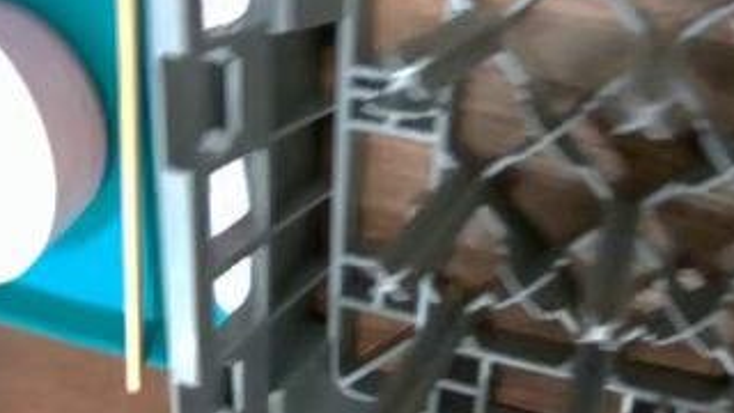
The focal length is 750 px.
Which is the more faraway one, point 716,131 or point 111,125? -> point 111,125
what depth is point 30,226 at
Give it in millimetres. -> 297
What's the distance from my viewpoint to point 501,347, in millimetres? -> 273
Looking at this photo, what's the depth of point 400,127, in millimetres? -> 259
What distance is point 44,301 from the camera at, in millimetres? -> 371
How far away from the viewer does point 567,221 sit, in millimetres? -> 257
